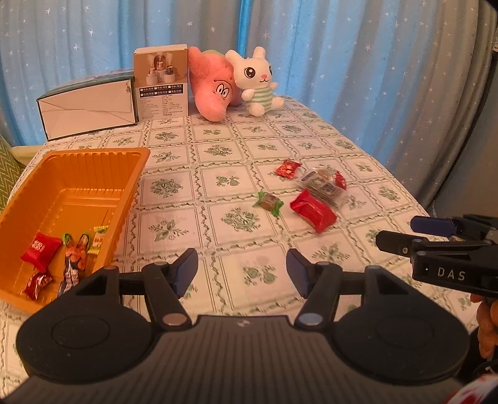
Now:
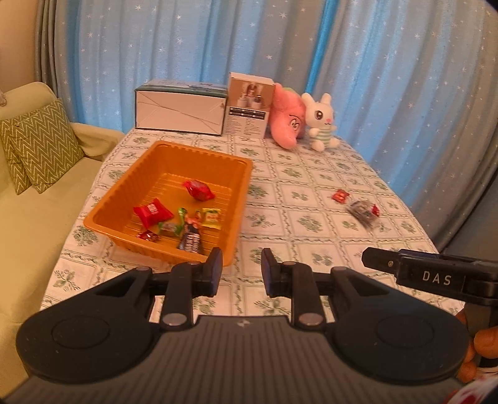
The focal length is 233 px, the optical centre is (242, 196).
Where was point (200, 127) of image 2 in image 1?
[111, 120]
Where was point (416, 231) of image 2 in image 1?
[400, 197]
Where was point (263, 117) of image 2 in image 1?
[181, 90]
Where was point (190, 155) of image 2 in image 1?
[81, 161]
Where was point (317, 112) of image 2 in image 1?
[248, 70]
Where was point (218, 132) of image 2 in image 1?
[132, 121]
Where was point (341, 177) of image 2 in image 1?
[290, 142]
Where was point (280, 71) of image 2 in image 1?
[202, 36]
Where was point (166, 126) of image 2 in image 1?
[76, 129]
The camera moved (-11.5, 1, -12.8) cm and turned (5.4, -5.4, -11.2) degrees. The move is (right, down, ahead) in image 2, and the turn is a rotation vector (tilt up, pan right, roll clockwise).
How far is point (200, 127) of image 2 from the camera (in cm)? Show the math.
In image 1: (111, 120)
Lens distortion: too large to triangulate
Depth by eye ≈ 65.8 cm
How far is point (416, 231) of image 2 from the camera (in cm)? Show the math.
In image 1: (400, 197)
Lens distortion: too large to triangulate
Depth by eye ≈ 48.0 cm
